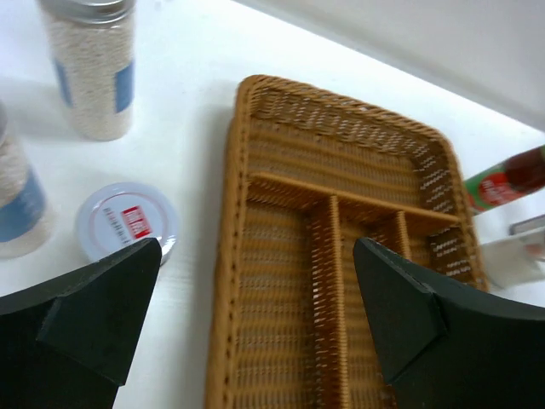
Prompt: aim check on the red-printed lid @ (128, 212), tolerance 4 cm
A. No B. Yes
Response: A

Prompt: How far is it from the fingertips to the grey-lidded jar @ (89, 31)?
A. 36 cm B. 72 cm C. 18 cm D. 143 cm
Response: C

Prompt: What is the forward (approach-axis) distance from the jaw tips to the red-printed lid @ (128, 212)?
A. 5 cm B. 3 cm
Response: A

Prompt: Lateral offset, tool tip to the sauce bottle?
A. right 31 cm B. left 31 cm
Response: A

